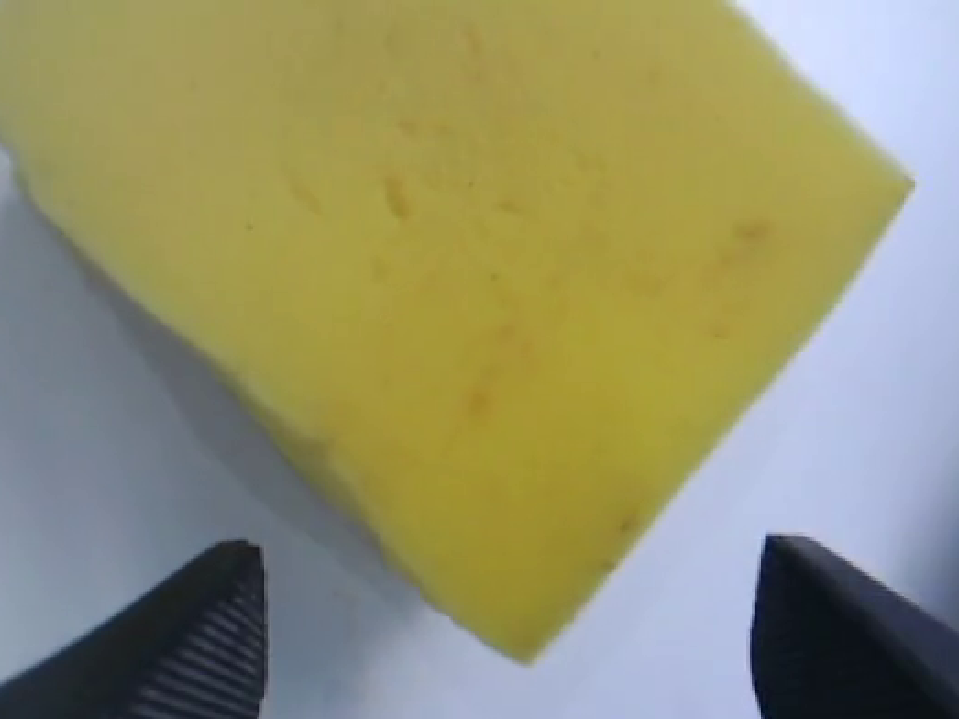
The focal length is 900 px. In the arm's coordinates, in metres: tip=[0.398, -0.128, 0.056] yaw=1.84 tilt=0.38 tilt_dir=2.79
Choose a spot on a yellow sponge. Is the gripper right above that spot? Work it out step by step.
Yellow sponge: at (497, 248)
Spot straight below the gripper: (487, 600)
Error right in the image ≈ 0.002 m
Error up in the image ≈ 0.055 m
Image right, in the arm's axes = (cos(yaw), sin(yaw)) = (cos(1.84), sin(1.84)) = (-0.266, 0.964)
Image up, in the arm's axes = (-sin(yaw), cos(yaw)) = (-0.964, -0.266)
Move = error right * image right + error up * image up = 0.002 * (-0.266, 0.964) + 0.055 * (-0.964, -0.266) = (-0.054, -0.013) m
Target = tip + move = (0.398, -0.128) + (-0.054, -0.013) = (0.344, -0.141) m
Length of the move = sqrt((-0.054)^2 + (-0.013)^2) = 0.056 m
Lined up (within 0.02 m)? 0.056 >= 0.02, so no
